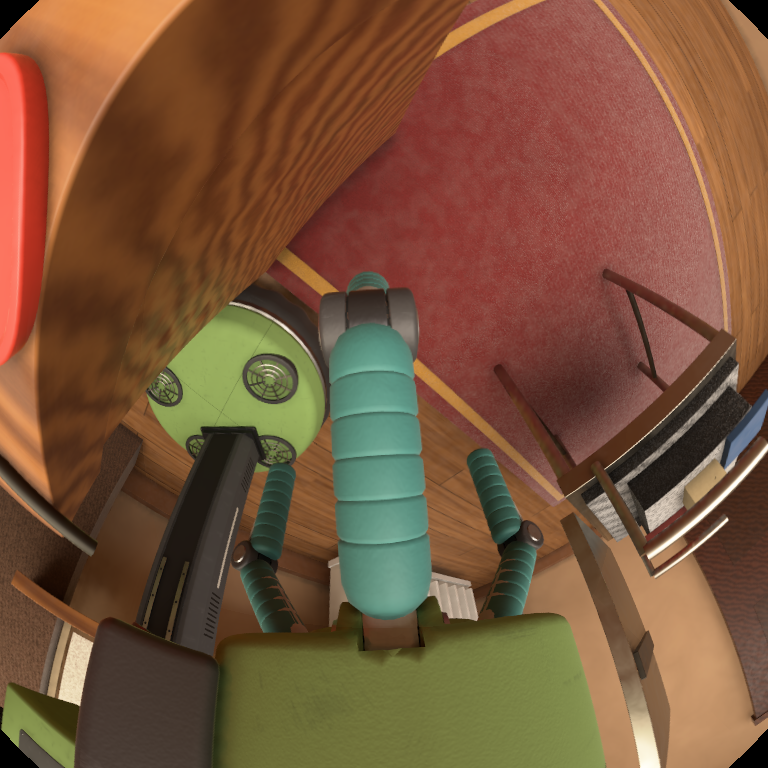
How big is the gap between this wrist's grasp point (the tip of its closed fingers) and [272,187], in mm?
228

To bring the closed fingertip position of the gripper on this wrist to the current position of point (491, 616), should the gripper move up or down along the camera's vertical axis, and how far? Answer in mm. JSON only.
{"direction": "down", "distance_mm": 54}

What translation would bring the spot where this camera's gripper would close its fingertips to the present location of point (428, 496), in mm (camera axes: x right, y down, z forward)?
(209, 506, 1239)

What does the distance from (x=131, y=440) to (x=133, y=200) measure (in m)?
1.46

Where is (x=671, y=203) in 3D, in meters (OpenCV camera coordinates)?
(1.014, -0.637, 0.622)

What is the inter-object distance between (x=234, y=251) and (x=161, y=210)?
223mm

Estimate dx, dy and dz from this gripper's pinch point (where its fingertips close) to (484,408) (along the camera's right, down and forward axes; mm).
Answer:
(358, 71, 927)

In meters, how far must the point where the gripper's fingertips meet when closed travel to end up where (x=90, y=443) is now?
0.20

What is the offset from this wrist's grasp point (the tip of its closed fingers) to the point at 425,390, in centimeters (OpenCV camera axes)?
(13.7, 0.5, 86.7)

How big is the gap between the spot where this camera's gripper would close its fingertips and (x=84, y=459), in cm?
21.1

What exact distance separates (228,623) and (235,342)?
1.47m

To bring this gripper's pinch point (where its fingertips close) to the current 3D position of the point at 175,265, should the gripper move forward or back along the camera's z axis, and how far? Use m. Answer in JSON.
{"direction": "forward", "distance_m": 0.026}

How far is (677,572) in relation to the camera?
45.45 inches

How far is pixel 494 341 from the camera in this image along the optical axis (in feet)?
2.99

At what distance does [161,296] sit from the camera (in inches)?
6.69

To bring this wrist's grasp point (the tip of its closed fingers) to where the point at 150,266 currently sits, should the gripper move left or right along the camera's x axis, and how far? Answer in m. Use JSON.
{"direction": "left", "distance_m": 0.104}

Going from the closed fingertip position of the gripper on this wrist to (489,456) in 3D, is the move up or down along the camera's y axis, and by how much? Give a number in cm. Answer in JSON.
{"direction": "down", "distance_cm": 1.8}

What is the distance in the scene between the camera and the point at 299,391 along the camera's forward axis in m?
0.72

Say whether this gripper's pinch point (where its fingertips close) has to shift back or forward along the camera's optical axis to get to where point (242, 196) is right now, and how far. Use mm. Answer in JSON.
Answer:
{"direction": "forward", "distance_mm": 45}

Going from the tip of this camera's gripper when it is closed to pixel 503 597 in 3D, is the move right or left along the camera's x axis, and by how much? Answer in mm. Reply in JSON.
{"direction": "right", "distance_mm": 41}
